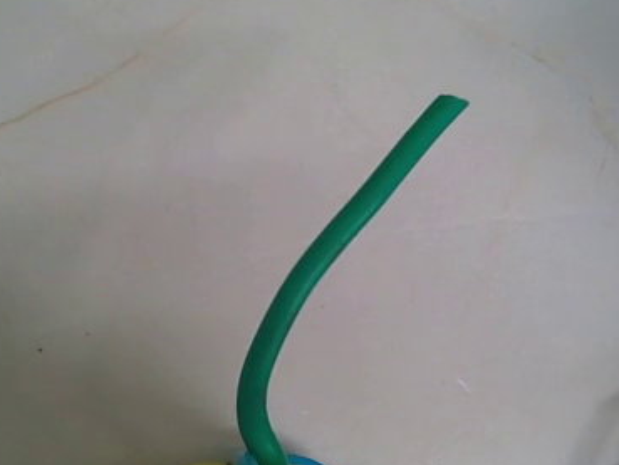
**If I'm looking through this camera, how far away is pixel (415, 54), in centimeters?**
About 12.8cm.

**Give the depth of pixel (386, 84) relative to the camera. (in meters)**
About 0.123m.

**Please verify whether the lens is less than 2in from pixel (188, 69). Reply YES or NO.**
NO.

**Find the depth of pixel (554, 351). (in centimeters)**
About 13.7cm.

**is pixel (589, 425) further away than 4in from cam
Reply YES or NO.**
YES.

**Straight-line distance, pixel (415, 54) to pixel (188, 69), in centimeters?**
About 4.8cm.

